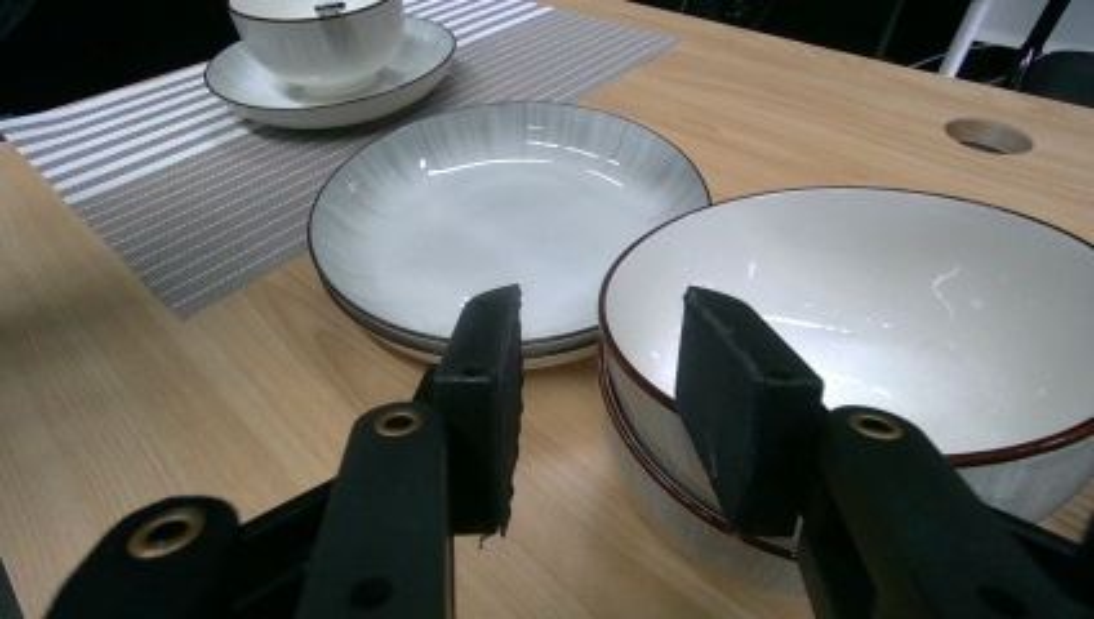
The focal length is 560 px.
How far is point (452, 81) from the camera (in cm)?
44.6
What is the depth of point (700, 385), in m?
0.091
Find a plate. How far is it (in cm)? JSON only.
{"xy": [370, 104], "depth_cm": 35.8}
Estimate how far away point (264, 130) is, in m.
0.395
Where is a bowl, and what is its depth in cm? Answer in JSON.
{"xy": [323, 45], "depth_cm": 35.5}
